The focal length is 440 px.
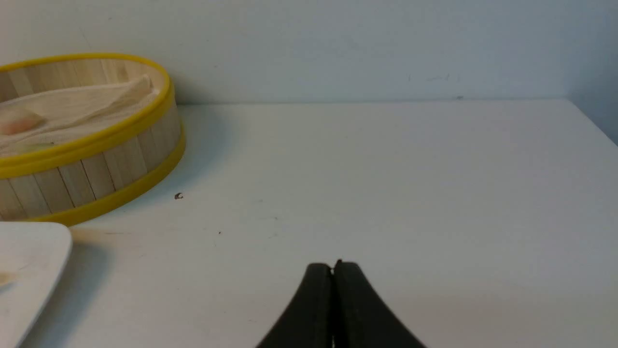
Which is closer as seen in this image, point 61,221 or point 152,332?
point 152,332

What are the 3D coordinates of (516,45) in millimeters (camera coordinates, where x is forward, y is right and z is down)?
(510, 230, -158)

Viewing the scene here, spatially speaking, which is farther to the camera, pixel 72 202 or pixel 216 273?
pixel 72 202

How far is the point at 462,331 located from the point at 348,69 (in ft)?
1.165

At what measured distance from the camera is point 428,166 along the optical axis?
43.0cm

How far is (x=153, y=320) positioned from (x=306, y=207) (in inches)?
6.00

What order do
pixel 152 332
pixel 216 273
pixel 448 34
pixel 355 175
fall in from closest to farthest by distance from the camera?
1. pixel 152 332
2. pixel 216 273
3. pixel 355 175
4. pixel 448 34

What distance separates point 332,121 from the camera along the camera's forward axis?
519 mm

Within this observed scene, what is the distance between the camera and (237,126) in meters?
0.520

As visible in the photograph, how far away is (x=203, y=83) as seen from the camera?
22.03 inches

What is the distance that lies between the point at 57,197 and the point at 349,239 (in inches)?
9.49

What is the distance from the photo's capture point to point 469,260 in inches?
12.75

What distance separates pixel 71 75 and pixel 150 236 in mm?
297

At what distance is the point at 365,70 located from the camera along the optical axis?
0.537m

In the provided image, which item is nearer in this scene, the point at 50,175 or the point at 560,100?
the point at 50,175

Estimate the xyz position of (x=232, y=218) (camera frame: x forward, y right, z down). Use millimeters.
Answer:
(376, -74, 31)

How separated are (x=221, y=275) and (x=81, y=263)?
0.112 m

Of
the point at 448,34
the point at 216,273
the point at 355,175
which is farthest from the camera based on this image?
the point at 448,34

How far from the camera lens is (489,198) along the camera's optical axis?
15.15 inches

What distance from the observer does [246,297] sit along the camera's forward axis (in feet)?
0.992

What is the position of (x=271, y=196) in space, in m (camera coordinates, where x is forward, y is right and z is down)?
(0.398, -0.043, 0.014)

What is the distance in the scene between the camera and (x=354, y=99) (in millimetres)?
562

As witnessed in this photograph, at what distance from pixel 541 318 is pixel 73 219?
0.366 metres
